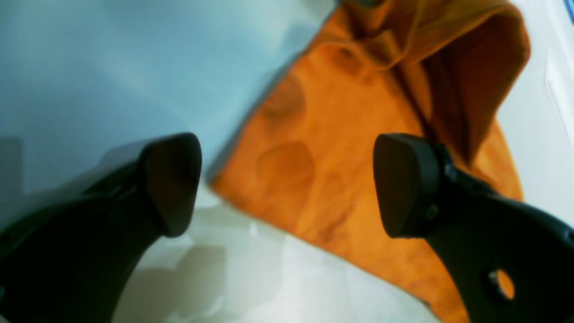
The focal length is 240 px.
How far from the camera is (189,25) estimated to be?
114 millimetres

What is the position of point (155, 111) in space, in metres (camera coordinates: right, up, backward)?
(-0.060, 0.023, -0.107)

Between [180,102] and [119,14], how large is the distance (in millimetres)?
42

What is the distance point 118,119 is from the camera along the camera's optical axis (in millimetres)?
101

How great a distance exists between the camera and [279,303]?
12.8 centimetres

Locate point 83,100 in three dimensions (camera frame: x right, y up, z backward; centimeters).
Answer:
(-8.3, 2.5, -9.6)

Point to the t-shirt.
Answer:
(341, 147)

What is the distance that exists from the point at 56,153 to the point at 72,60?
3.7 cm

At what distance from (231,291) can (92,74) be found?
0.370 ft

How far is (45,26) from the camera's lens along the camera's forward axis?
0.089m

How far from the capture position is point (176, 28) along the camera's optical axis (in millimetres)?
111

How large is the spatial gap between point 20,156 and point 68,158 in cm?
1.4

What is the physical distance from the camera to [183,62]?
112 mm

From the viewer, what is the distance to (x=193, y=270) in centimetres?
11.2

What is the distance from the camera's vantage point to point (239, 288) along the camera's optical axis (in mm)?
120
